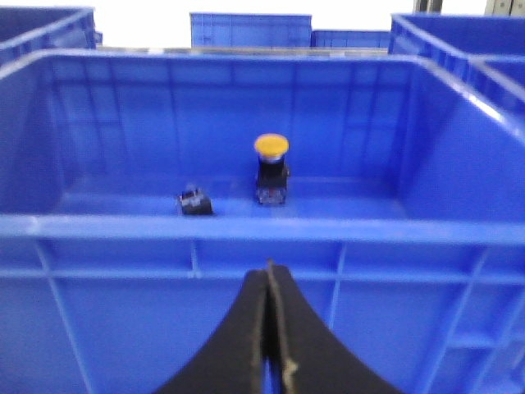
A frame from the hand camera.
Out of the yellow button and the blue crate near (252, 30), which is closer in? Use a full sentence. In the depth comparison of the yellow button and the blue crate near (252, 30), the closer one is the yellow button.
How wide does the hand have to open to take the yellow button in m? Use a full sentence. The span of the yellow button from edge to edge is 0.03 m.
Compute the depth of the blue bin near (326, 38) in camera coordinates. [m] Use a full sentence. The distance from the camera to the blue bin near (326, 38) is 1.26 m.
